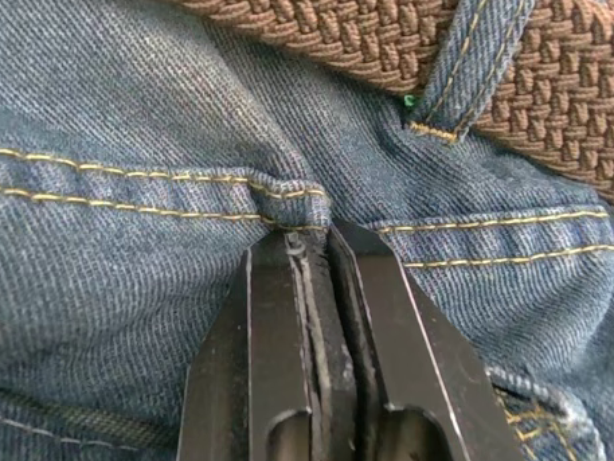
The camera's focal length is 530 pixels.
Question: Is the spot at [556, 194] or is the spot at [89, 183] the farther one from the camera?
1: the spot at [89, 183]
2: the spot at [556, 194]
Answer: 2

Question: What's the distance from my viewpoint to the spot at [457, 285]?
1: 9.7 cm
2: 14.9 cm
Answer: 1

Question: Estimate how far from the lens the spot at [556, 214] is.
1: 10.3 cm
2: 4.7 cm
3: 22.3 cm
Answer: 1

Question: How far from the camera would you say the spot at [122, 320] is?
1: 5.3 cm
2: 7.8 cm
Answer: 2

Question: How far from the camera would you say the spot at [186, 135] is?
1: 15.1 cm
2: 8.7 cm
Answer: 2

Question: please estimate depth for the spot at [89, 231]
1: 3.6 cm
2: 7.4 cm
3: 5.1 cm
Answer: 2

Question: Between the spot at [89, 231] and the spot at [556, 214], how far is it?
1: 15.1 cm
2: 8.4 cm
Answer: 2

